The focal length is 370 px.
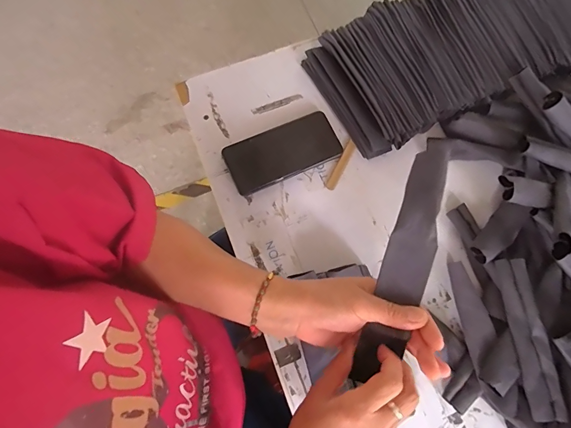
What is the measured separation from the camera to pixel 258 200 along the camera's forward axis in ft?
1.739

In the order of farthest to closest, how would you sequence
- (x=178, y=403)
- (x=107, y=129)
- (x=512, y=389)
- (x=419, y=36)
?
(x=107, y=129), (x=419, y=36), (x=512, y=389), (x=178, y=403)

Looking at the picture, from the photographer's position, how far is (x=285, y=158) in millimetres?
540

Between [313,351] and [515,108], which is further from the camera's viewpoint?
[515,108]

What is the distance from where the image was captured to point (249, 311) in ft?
1.167

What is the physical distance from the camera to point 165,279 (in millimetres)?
363

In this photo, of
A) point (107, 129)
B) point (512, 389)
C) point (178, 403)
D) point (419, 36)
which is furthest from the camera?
point (107, 129)

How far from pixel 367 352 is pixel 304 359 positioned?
0.520ft

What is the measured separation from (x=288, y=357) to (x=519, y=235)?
35.7 cm

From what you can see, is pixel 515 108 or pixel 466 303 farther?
pixel 515 108

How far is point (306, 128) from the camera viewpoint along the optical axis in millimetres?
549

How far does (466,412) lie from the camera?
477mm

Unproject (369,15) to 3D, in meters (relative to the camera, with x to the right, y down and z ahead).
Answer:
(0.124, -0.292, 0.541)

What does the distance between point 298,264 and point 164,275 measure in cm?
20.1

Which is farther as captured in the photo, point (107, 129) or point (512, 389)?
point (107, 129)

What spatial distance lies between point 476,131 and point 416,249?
11.56 inches

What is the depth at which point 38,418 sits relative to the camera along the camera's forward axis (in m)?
0.207

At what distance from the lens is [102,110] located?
1.446 meters

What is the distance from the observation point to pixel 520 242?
50.3cm

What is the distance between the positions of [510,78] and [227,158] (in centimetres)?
41.8

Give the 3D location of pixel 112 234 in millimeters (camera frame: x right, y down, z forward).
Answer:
(-156, 19, 331)

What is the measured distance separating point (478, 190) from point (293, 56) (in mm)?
349

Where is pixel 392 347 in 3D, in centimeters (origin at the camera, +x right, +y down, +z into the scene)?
(10.0, 12.5, 34.3)
